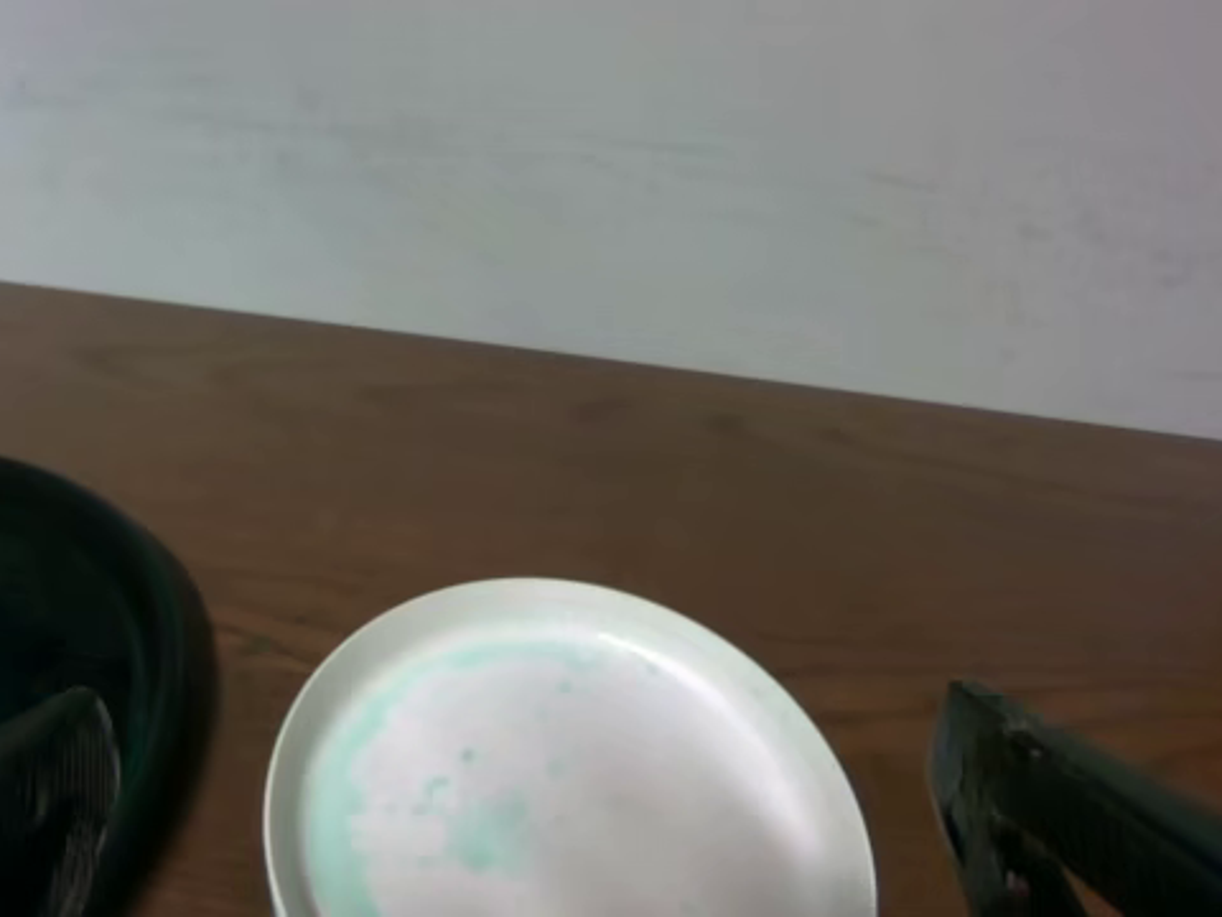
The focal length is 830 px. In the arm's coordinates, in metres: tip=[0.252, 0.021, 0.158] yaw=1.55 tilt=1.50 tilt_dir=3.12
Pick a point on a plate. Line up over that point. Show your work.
Plate: at (566, 750)
Going straight down, the gripper lands: below the image
Gap right in the image ≈ 0.029 m
Gap up in the image ≈ 0.139 m
Image right, in the arm's axes = (cos(yaw), sin(yaw)) = (cos(1.55), sin(1.55)) = (0.021, 1.000)
Image up, in the arm's axes = (-sin(yaw), cos(yaw)) = (-1.000, 0.021)
Move = gap right × image right + gap up × image up = 0.029 × (0.021, 1.000) + 0.139 × (-1.000, 0.021) = (-0.138, 0.032) m
Goal = tip + move = (0.252, 0.021) + (-0.138, 0.032) = (0.114, 0.053) m
Distance to move = √((-0.138)² + 0.032²) = 0.142 m
Lined up to begin with (within 0.02 m)? 0.142 ≥ 0.02, so no
